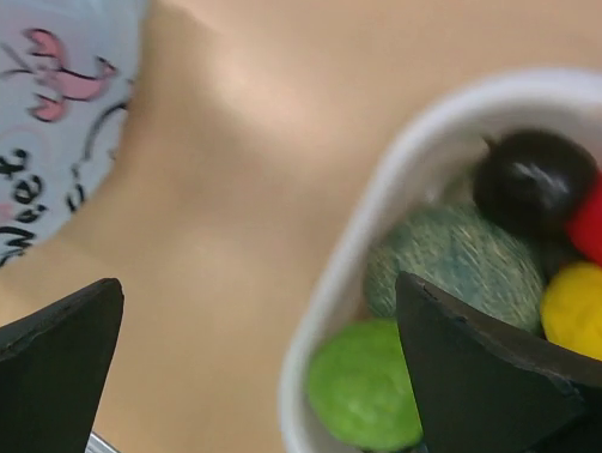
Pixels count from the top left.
depth reading for the grey-green fruit at (438, 270) (inches) ... 11.1
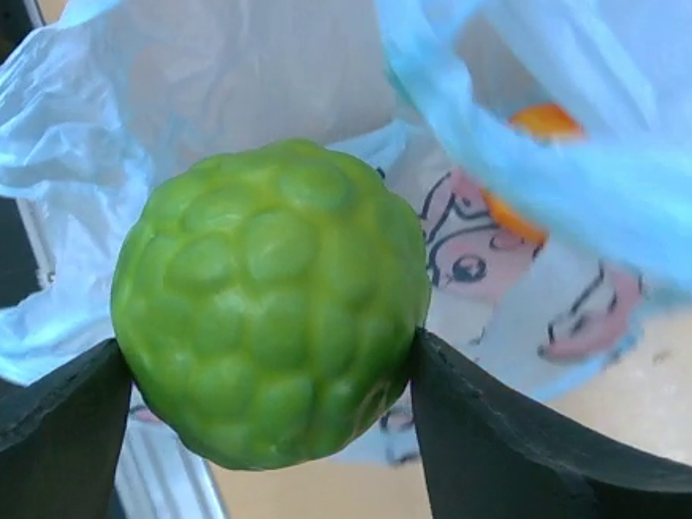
depth reading for the bumpy green fruit at (271, 301) (inches) ... 4.6
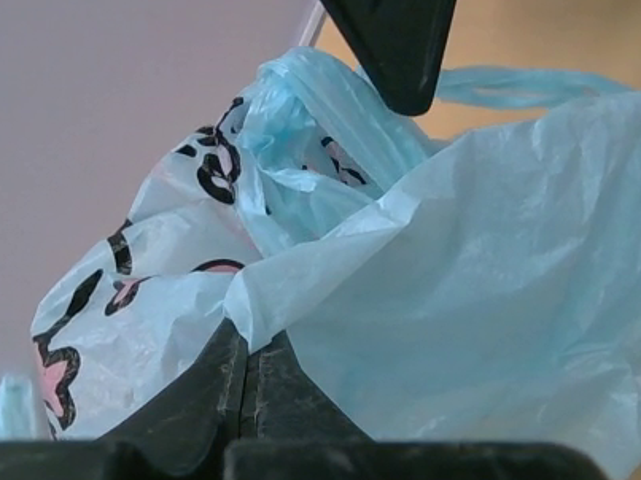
depth reading for the point at (357, 321) (inches) ... 5.8
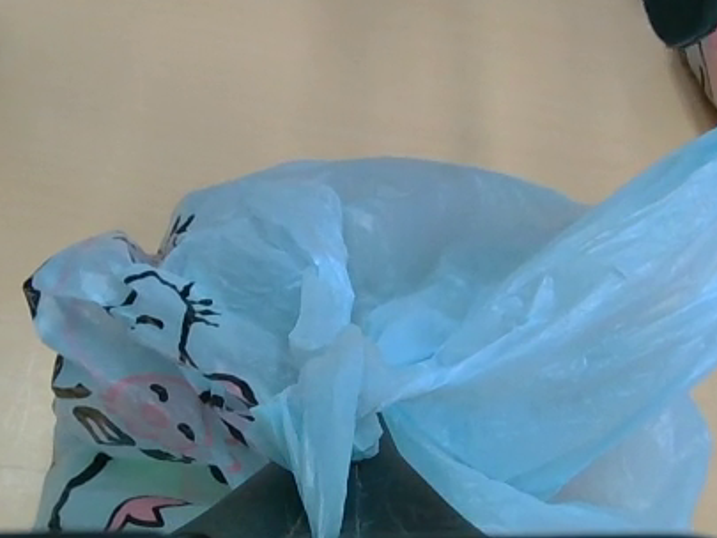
depth reading for the point at (397, 36) (inches) ... 19.8
